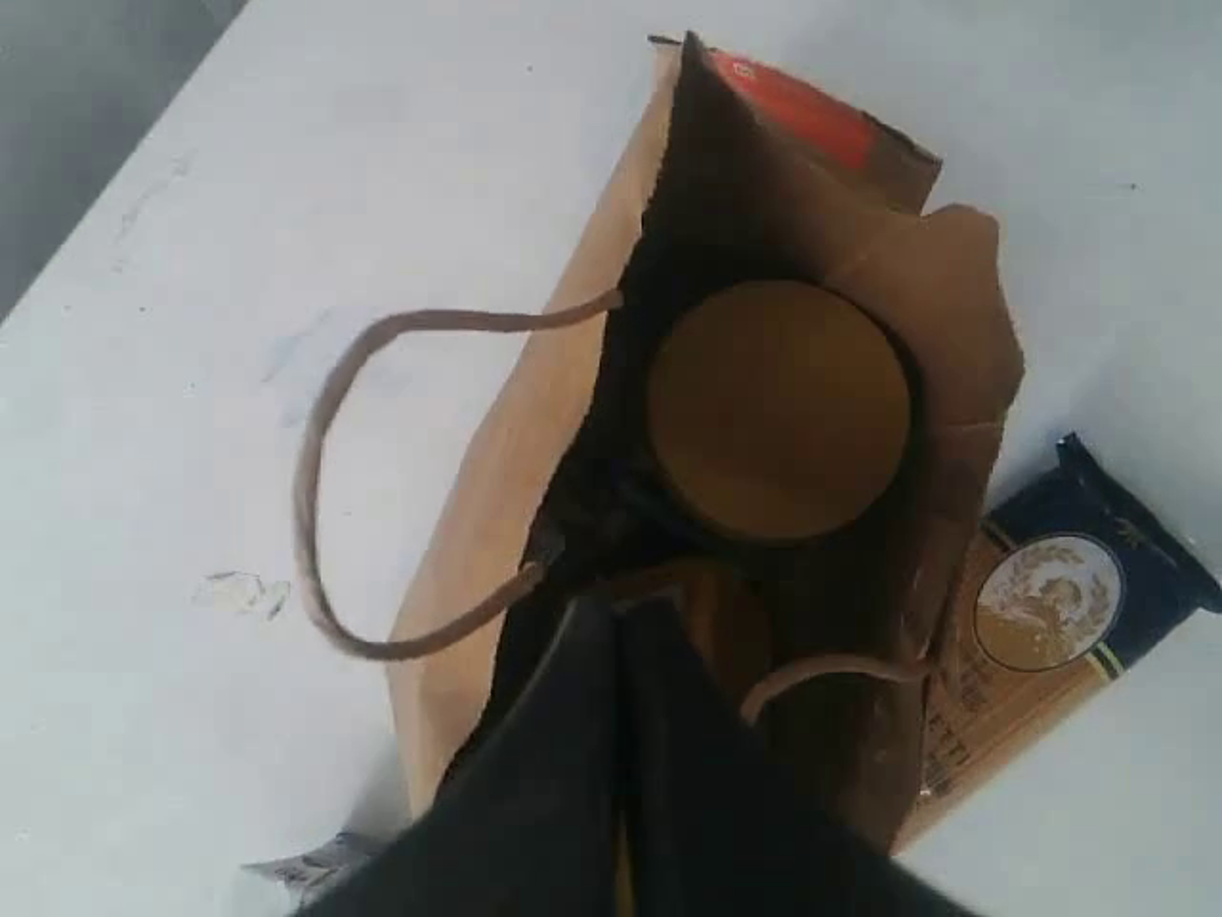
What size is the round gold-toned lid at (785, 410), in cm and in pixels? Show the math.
Physical size: about 9.0 cm
Endpoints: (648, 410), (909, 410)
Size in pixels = 909 - 648 = 261 px
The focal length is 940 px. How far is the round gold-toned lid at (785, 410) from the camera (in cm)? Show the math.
Depth = focal length * physical size / size in pixels = 940 * 9.0 / 261 = 32.4 cm
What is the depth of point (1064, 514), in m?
0.445
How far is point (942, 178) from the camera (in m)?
0.534
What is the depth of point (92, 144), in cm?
60.5
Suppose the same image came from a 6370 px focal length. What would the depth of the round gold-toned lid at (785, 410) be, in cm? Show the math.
Depth = focal length * physical size / size in pixels = 6370 * 9.0 / 261 = 219.7 cm
